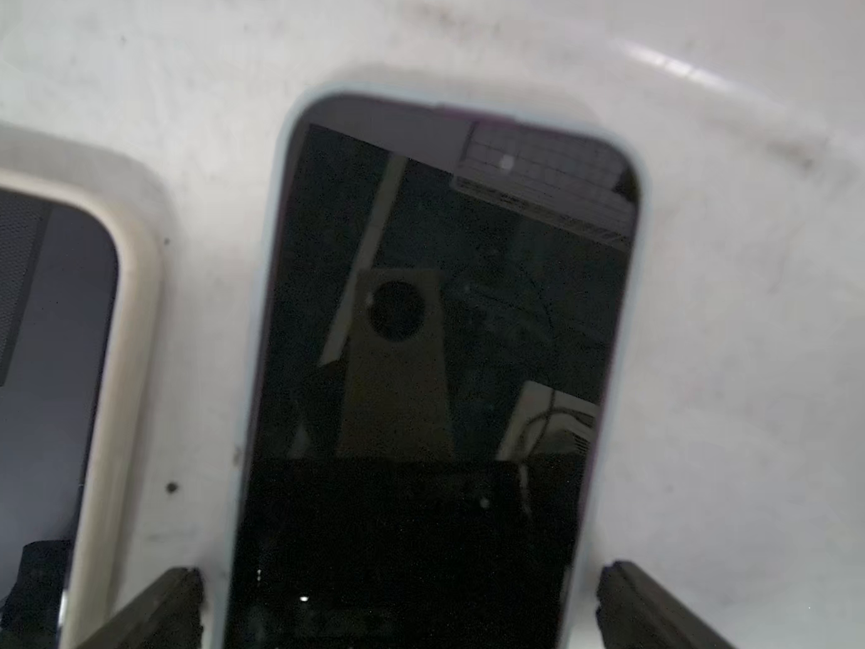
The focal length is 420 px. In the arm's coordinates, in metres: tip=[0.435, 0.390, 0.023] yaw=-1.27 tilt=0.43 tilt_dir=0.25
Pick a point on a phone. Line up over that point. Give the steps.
Phone: pixel (456, 221)
Where the gripper would land: (399, 589)
Offset right in the picture ≈ 0.011 m
Offset up in the picture ≈ 0.076 m
Picture right, in the arm's axes = (cos(yaw), sin(yaw)) = (cos(-1.27), sin(-1.27)) = (0.296, -0.955)
Picture up, in the arm's axes = (-sin(yaw), cos(yaw)) = (0.955, 0.296)
Move = offset right · picture right + offset up · picture up = 0.011 · (0.296, -0.955) + 0.076 · (0.955, 0.296) = (0.076, 0.012) m
Target = tip + move = (0.435, 0.390) + (0.076, 0.012) = (0.511, 0.402) m
Distance to move = √(0.076² + 0.012²) = 0.077 m
Already lined up (within 0.02 m)? 0.077 ≥ 0.02, so no
